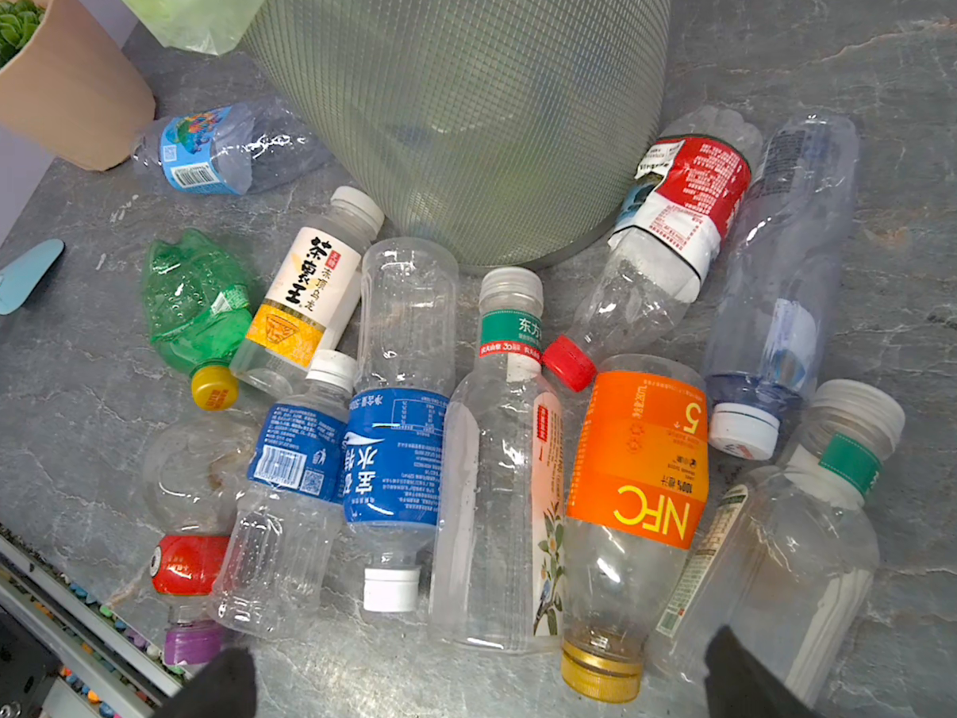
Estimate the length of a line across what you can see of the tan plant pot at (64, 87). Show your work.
Physical span: about 12.5 cm
Opposite edges: (16, 133), (91, 13)
Span in the image = sqrt((91 - 16)^2 + (133 - 13)^2) = 142 px
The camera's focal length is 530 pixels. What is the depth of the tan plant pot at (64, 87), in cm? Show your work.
Distance from the camera = focal length * physical span / span in the image = 530 * 12.5 / 142 = 46.7 cm
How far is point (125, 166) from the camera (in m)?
0.563
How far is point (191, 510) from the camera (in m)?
0.333
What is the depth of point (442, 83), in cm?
22.5
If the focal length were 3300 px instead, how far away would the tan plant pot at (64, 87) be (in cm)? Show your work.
Distance from the camera = focal length * physical span / span in the image = 3300 * 12.5 / 142 = 290.5 cm
